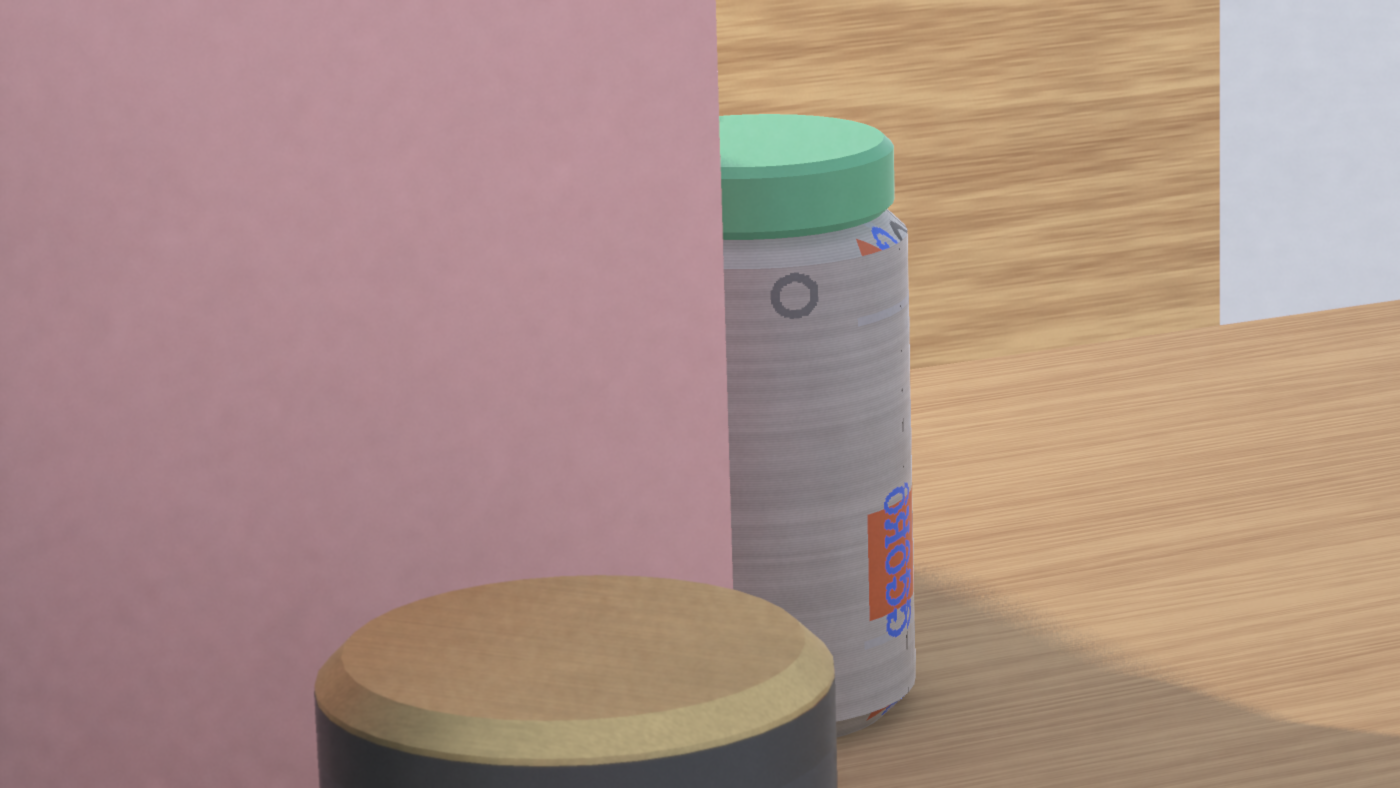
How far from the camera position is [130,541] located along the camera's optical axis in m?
0.67

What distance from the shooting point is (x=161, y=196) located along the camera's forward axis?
66.1cm

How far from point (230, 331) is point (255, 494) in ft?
0.09

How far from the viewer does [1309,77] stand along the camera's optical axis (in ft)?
17.59

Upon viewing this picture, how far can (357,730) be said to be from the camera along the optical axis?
1.922 feet

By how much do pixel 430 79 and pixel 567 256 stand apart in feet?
0.13

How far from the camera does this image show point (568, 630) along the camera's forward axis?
0.61m

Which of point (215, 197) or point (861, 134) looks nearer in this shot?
point (215, 197)

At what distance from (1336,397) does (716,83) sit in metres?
0.47

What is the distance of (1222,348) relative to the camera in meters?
1.20

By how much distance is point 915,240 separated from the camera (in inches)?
58.89

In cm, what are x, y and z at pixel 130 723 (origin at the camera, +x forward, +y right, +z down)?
(67.7, -9.0, 5.2)

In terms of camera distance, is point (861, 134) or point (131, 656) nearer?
point (131, 656)

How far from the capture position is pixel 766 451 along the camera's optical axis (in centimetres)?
86.7

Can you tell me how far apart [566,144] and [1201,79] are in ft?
2.83

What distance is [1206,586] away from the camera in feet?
3.24

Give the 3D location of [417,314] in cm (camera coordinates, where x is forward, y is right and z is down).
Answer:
(68.7, -4.5, -1.3)

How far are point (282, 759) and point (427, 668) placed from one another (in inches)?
3.98

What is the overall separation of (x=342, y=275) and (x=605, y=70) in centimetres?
5.6

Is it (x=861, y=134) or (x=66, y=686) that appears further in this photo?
(x=861, y=134)

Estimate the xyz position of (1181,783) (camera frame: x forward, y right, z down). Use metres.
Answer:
(0.861, 0.097, 0.079)
